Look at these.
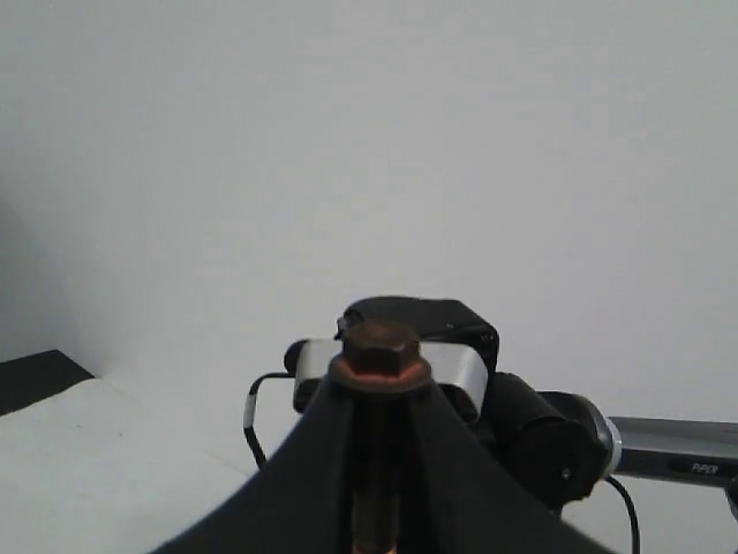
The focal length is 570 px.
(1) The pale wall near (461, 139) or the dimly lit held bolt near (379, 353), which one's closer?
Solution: The dimly lit held bolt.
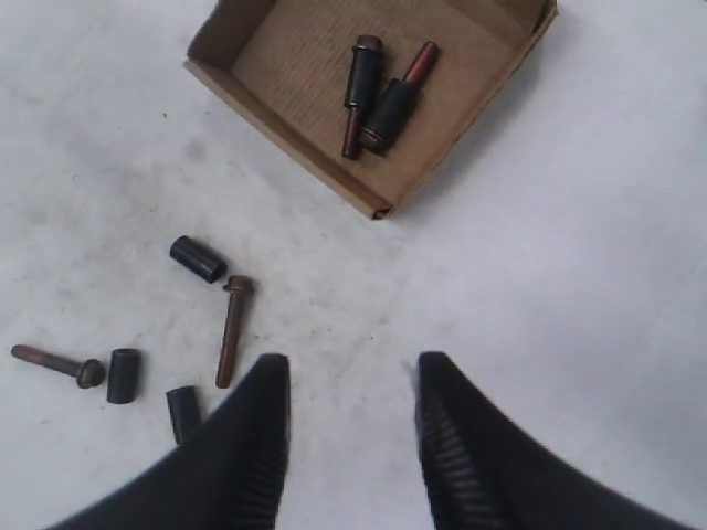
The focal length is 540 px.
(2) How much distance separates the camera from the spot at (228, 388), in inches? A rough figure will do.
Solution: 14 inches.
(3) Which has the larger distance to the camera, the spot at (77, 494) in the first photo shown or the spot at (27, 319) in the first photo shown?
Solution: The spot at (27, 319) in the first photo shown.
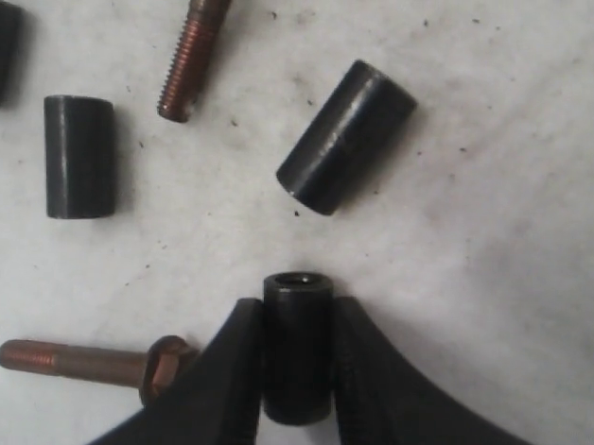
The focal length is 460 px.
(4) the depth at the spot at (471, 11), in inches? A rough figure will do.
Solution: 4 inches.
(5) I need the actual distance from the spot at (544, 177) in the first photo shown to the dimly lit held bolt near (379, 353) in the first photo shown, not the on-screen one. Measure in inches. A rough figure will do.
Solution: 22 inches.
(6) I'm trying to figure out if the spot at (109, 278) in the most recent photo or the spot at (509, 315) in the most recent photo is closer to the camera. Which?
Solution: The spot at (509, 315) in the most recent photo.
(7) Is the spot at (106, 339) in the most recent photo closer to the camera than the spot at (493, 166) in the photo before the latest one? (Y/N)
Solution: Y.
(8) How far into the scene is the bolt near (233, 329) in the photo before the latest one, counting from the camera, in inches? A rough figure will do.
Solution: 14 inches.
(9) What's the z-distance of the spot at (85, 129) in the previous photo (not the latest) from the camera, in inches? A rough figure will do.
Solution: 15 inches.
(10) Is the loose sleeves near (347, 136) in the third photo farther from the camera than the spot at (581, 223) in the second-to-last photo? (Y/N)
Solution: N.
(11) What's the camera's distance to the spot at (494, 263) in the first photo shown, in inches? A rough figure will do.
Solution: 25 inches.
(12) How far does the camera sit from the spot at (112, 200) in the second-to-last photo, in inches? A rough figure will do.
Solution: 15 inches.
